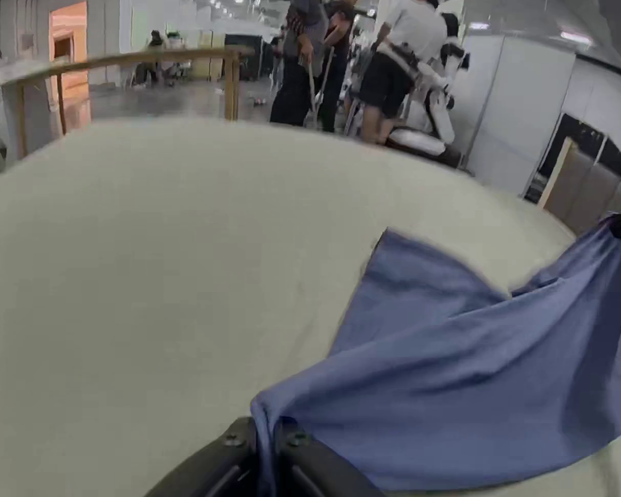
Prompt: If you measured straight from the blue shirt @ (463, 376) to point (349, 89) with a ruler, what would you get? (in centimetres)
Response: 276.1

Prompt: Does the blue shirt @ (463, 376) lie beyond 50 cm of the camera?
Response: No

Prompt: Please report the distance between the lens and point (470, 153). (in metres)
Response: 3.112

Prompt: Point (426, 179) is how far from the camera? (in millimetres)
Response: 844

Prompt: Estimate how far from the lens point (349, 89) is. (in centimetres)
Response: 247.4

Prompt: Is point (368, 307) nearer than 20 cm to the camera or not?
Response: No

